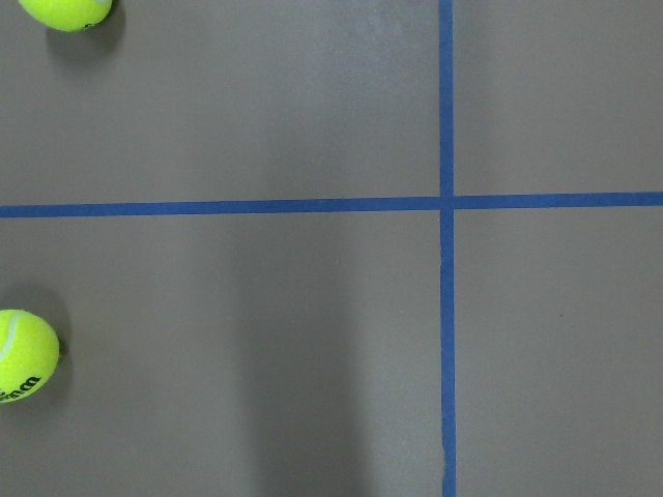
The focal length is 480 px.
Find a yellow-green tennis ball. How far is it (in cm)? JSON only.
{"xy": [28, 342], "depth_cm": 34.4}
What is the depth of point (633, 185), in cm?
34.8
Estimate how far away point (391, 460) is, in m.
0.366
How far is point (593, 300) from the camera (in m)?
0.351
